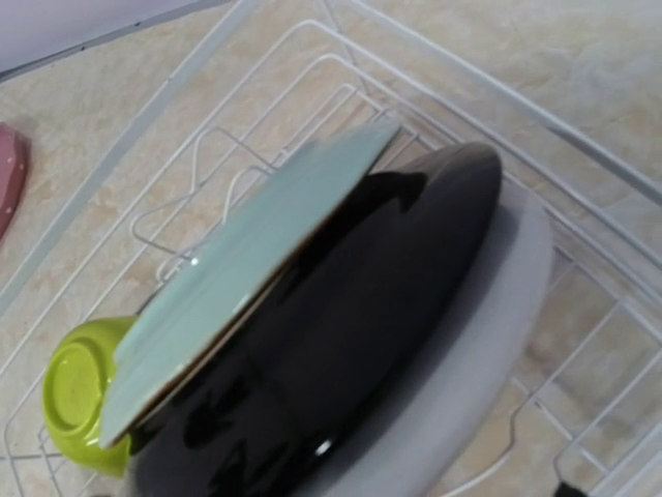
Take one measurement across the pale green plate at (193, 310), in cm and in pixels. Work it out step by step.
Real size ≈ 14.6 cm
Opposite edges: (102, 409), (364, 125)
Size in pixels = √((364 − 102)² + (409 − 125)²) = 386 px
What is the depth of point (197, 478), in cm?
12.8
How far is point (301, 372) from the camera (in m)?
0.127
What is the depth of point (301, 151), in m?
0.201
